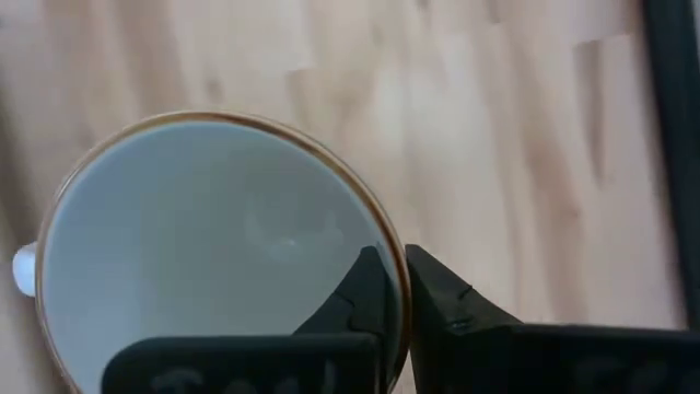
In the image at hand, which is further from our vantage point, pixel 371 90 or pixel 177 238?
pixel 371 90

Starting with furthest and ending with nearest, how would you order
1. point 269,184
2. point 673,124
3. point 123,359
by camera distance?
point 673,124
point 269,184
point 123,359

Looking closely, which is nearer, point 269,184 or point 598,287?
point 269,184

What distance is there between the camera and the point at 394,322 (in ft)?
0.281

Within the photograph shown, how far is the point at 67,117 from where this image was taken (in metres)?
0.252

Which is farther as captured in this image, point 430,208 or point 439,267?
point 430,208

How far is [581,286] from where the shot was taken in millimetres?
261

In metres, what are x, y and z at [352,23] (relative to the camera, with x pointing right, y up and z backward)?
(0.001, 0.123, -0.248)

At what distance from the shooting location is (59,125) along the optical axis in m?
0.253

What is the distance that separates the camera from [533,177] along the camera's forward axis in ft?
0.839

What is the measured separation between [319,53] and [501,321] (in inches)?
9.05

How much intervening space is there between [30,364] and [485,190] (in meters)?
0.320

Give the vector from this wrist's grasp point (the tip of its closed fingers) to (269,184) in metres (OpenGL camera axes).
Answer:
(-0.036, 0.023, -0.004)

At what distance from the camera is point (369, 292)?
75 millimetres

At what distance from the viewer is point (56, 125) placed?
25.3cm

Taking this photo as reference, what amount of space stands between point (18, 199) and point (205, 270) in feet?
0.709

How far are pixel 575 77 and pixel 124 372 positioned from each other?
0.301 meters

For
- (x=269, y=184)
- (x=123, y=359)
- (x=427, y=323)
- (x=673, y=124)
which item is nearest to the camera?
(x=123, y=359)

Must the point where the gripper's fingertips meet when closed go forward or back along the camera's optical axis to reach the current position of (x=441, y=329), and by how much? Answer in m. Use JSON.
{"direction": "back", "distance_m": 0.044}

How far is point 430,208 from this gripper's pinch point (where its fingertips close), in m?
0.156

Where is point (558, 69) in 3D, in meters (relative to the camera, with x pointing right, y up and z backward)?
(0.147, 0.092, -0.250)

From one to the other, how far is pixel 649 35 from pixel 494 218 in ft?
0.545

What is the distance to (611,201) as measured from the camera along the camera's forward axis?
0.257 metres

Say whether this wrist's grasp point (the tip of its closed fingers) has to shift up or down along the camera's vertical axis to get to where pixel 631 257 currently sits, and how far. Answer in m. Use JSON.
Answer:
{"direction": "down", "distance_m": 0.025}

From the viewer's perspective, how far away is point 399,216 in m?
0.258

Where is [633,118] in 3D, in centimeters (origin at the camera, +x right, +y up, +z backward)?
(20.3, 5.8, -25.3)

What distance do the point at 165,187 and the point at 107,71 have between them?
19.6 centimetres
